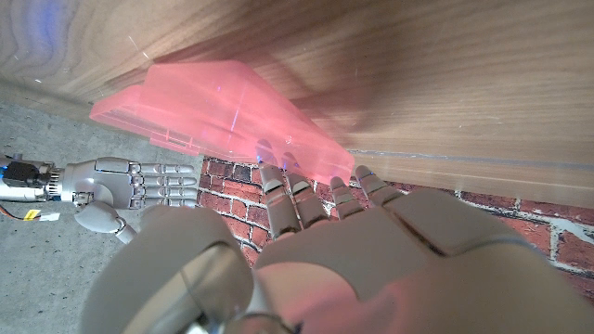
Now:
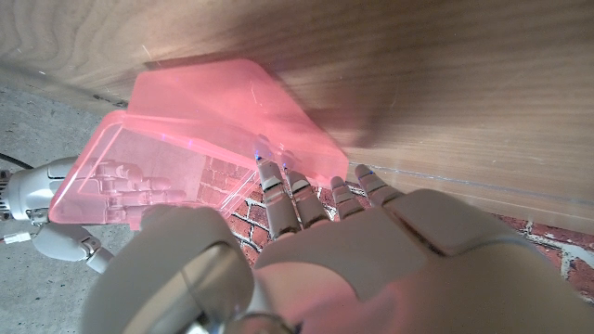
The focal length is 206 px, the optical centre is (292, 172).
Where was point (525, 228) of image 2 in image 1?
[514, 206]
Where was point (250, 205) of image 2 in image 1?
[248, 206]
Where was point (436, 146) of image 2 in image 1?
[409, 116]
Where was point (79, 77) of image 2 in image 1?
[73, 81]
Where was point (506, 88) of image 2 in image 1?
[446, 41]
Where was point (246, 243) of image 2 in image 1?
[246, 244]
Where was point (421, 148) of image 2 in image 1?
[397, 122]
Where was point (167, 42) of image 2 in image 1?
[151, 29]
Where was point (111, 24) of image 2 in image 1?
[99, 16]
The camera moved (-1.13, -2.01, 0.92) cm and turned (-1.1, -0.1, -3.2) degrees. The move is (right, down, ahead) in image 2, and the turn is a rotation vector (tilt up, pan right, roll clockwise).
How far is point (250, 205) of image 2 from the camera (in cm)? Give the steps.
Match in image 1: (248, 206)
Lens distortion: small
With the camera's turn undone = (248, 206) rotated by (1.1, 0.1, 3.2) degrees = (247, 199)
Parallax in y = 199 − 205 = -6 px, too small to triangulate
Estimated depth ≈ 80.8 cm
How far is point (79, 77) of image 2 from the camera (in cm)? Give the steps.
Match in image 1: (73, 81)
Lens distortion: small, but non-square pixels can throw off triangulation
Estimated depth ≈ 25.6 cm
